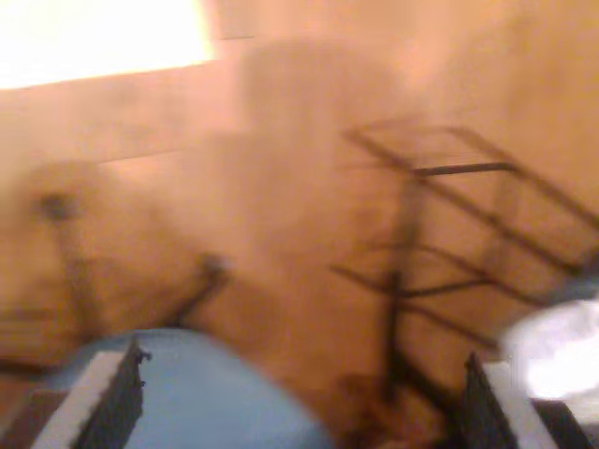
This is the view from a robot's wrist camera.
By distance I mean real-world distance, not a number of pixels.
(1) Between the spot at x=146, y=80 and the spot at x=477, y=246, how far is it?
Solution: 337mm
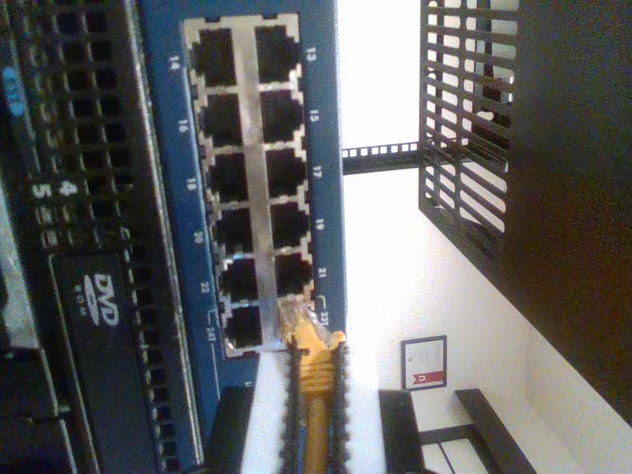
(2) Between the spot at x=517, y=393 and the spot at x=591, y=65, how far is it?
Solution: 4417mm
